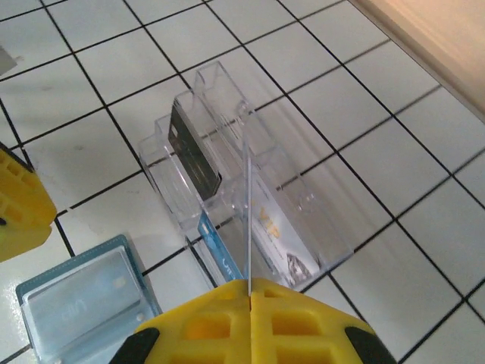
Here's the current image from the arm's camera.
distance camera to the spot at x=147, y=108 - 0.360 meters
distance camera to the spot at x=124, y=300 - 0.266 meters
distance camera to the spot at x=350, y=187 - 0.338 meters
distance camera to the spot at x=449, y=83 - 0.411 meters
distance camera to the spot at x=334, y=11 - 0.450 meters
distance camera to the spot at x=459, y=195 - 0.343 meters
